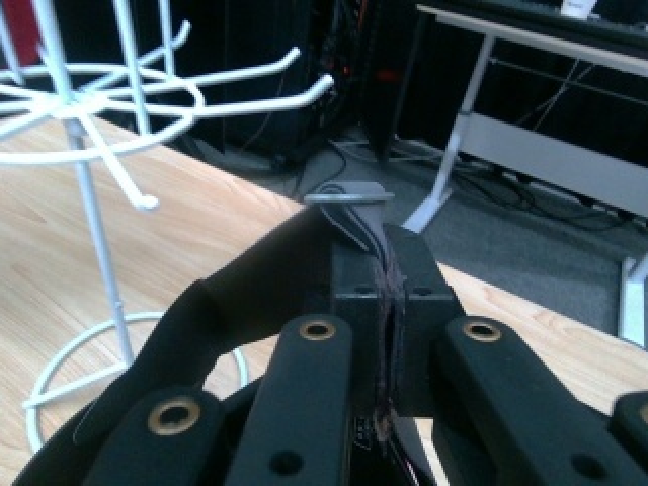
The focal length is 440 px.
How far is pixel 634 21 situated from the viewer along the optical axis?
1211 mm

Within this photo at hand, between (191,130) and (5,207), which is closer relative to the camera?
(5,207)

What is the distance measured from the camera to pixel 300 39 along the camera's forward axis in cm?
149.6

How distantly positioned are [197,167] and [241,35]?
1161mm

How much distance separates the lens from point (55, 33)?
0.533ft

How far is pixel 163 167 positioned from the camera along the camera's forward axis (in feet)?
1.767

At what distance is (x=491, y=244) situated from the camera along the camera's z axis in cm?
158.2

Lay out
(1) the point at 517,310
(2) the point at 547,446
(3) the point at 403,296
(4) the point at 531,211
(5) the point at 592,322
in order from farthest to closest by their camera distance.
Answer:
(4) the point at 531,211, (5) the point at 592,322, (1) the point at 517,310, (3) the point at 403,296, (2) the point at 547,446

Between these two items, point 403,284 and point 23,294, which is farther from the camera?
point 23,294

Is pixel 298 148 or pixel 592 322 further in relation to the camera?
pixel 298 148

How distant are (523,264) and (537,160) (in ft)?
1.175

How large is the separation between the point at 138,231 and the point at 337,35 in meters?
1.654

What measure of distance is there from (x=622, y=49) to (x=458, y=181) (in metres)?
1.139

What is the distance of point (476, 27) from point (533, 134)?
0.572 m

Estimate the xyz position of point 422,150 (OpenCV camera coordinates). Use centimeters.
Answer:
(46.0, -43.1, 205.3)

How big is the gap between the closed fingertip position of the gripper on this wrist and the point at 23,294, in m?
0.349

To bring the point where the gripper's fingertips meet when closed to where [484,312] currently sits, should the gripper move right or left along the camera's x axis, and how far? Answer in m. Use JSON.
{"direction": "right", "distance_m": 0.142}

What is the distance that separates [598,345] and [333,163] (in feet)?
5.233

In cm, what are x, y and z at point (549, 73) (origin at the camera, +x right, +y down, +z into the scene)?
(78.9, -59.1, 151.6)

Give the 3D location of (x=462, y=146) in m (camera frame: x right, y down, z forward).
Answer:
(0.508, -0.352, 1.600)

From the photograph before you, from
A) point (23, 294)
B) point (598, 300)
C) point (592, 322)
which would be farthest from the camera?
point (598, 300)

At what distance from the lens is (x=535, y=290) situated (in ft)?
4.616

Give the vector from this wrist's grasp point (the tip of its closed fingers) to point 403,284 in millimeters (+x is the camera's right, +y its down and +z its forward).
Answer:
(5, 1, -29)

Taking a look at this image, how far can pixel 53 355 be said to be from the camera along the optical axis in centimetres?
31.4

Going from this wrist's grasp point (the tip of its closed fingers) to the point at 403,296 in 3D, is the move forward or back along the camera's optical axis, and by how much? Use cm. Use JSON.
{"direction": "back", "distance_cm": 3.3}

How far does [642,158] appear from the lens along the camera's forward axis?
1545 millimetres

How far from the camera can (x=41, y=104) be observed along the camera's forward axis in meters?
0.173
